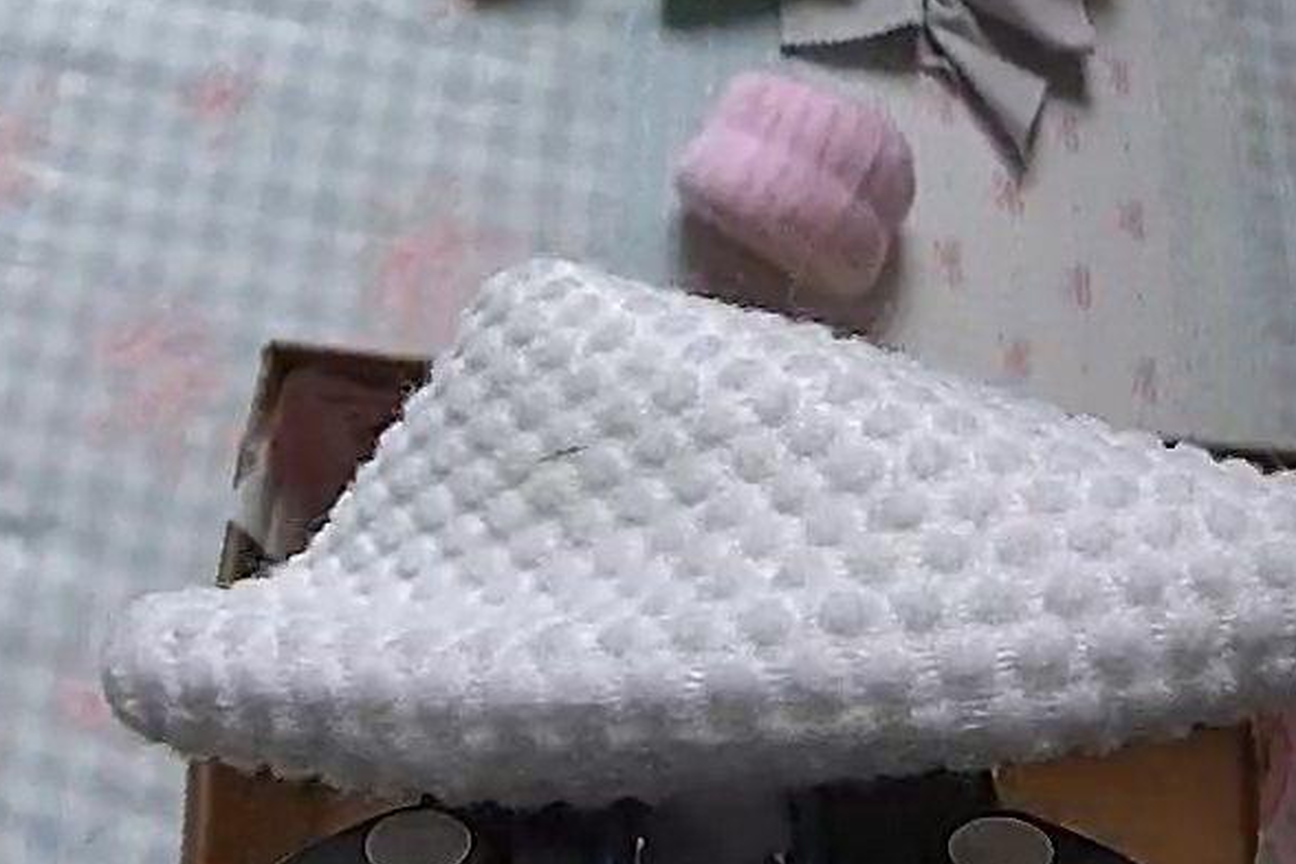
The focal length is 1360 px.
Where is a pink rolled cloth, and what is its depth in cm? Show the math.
Pixel: (793, 187)
Endpoints: (699, 132), (901, 238)
Apparent span = √((901 − 699)² + (238 − 132)²) = 228 px
True span ≈ 7.3 cm
Depth = focal length × true span ÷ apparent span = 1360 × 7.3 ÷ 228 = 43.5 cm
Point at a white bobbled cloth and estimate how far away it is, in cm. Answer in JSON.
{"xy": [799, 550], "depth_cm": 8.4}
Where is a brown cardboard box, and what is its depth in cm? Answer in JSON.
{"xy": [1151, 803], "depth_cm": 39.1}
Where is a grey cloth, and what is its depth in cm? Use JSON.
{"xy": [964, 1], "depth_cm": 50.0}
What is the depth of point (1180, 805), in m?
0.392
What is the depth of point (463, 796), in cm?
7.9
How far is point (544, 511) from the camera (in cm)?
9.0
